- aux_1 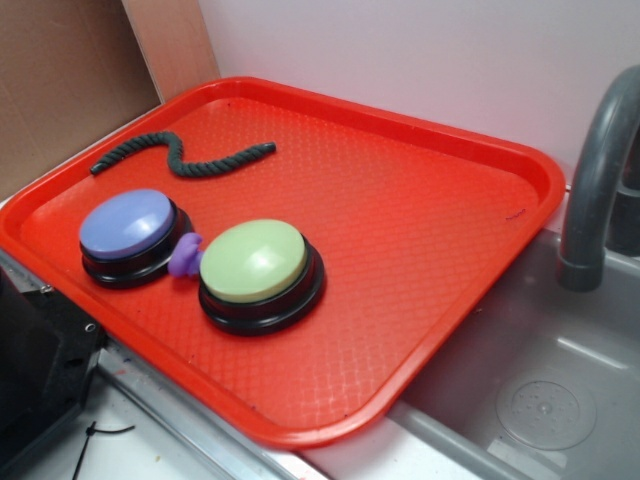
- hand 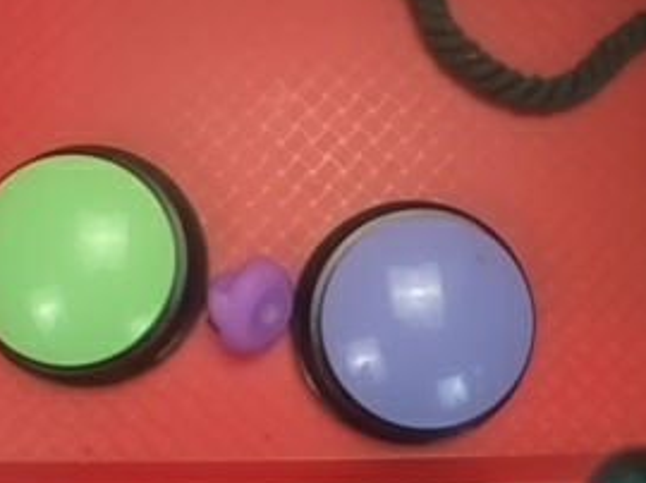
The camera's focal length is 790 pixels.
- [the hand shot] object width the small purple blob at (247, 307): 3.4 cm
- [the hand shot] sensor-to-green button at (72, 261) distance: 29.2 cm
